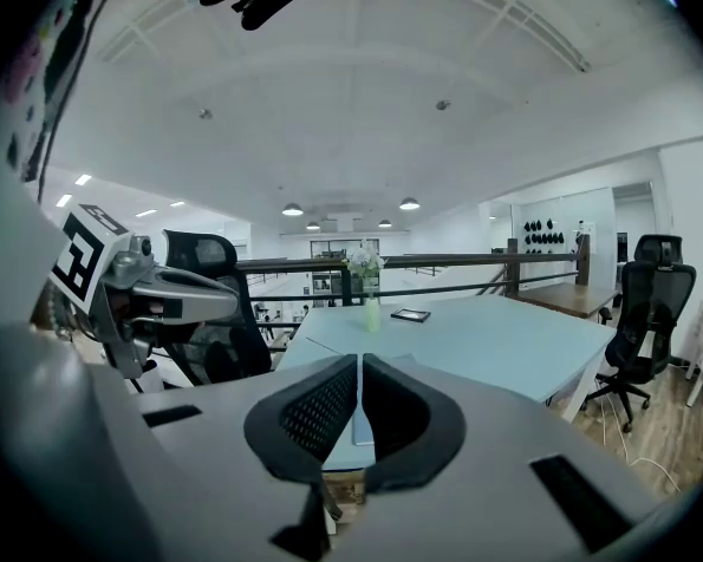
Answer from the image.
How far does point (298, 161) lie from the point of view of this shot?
3.21 metres
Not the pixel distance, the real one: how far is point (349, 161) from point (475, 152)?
2.62 metres
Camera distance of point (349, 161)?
3.41 metres
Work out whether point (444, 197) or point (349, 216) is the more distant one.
Point (349, 216)
